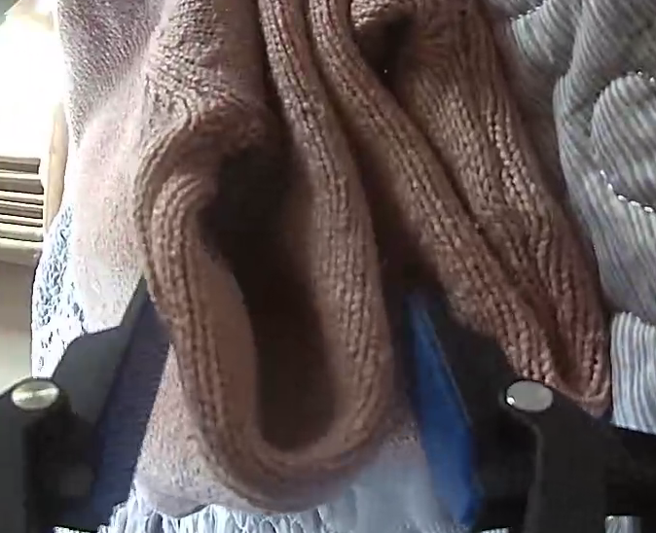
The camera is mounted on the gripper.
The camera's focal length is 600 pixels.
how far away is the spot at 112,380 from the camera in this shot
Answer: 8.5 cm
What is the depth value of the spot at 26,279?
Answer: 161.1 cm
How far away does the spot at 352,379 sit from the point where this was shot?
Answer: 10.1 cm
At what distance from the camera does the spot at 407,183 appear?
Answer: 10.9 cm
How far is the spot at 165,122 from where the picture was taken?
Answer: 10.6 cm
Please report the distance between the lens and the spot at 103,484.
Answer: 7.3 cm
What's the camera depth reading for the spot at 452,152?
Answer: 10.9 cm
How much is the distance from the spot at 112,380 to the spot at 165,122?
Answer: 4.9 cm
